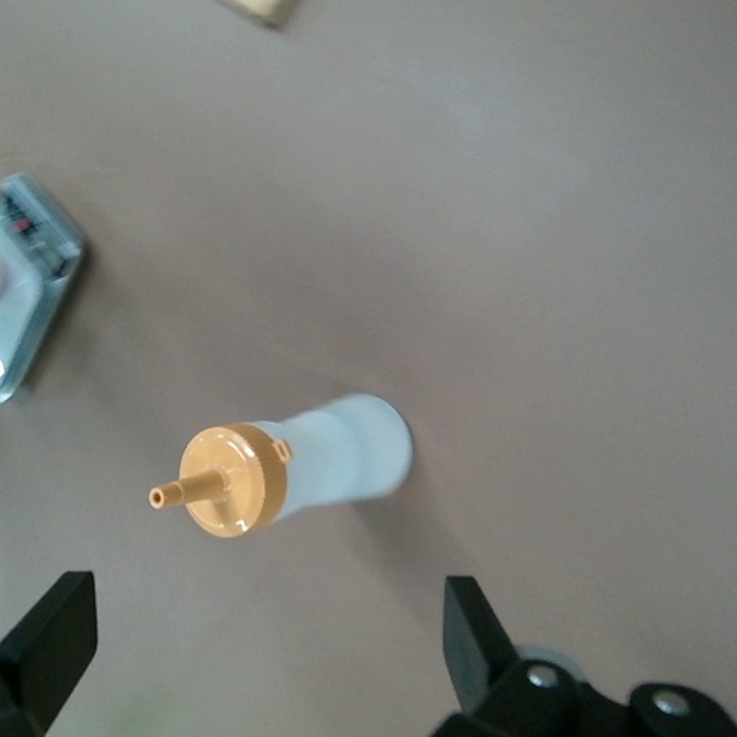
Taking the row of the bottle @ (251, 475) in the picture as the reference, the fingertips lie below it.
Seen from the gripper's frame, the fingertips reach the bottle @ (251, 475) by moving 17 mm left, 1 mm up and 106 mm forward.
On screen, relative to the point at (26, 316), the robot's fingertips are lower.
